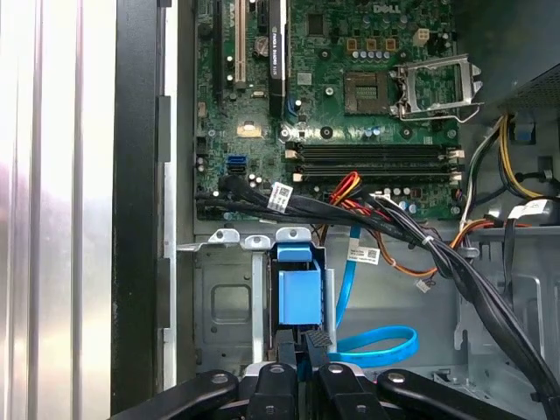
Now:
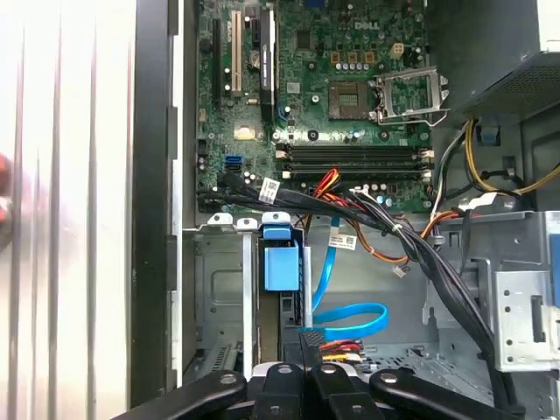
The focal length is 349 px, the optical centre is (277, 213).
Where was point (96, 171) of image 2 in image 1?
[82, 173]
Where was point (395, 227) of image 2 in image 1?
[425, 240]
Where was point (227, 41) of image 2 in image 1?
[230, 26]
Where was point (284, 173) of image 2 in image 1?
[295, 176]
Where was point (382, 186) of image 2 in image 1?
[406, 190]
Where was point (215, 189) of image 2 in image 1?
[216, 194]
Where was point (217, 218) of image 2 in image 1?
[220, 235]
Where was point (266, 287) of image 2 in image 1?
[281, 320]
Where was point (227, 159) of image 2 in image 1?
[229, 160]
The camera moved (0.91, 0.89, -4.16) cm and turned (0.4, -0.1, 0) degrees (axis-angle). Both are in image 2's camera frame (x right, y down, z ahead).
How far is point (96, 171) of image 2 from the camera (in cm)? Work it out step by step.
In image 1: (82, 173)
Lens distortion: small
Corrected for the turn = (82, 173) rotated by (-0.4, 0.1, 0) degrees = (83, 176)
Disparity in x = 83 - 96 = -13 px
Pixels from centre = 83 - 277 = -194 px
Depth = (focal length * move right - pixels from centre * move ahead) / disparity = (349 * 0.91 - (-194) * (-4.16)) / (-13) = (317.59 - 807.04) / (-13) = -489.45 / (-13) = 37.6 cm
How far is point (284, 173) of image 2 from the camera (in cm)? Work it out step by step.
In image 1: (295, 176)
Lens distortion: small
Corrected for the turn = (295, 176) rotated by (-0.4, 0.1, 0) degrees = (296, 178)
Disparity in x = 296 - 284 = 12 px
Pixels from centre = 296 - 277 = 19 px
Depth = (focal length * move right - pixels from centre * move ahead) / disparity = (349 * 0.91 - 19 * (-4.16)) / 12 = (317.59 - (-79.04)) / 12 = 396.63 / 12 = 33.1 cm
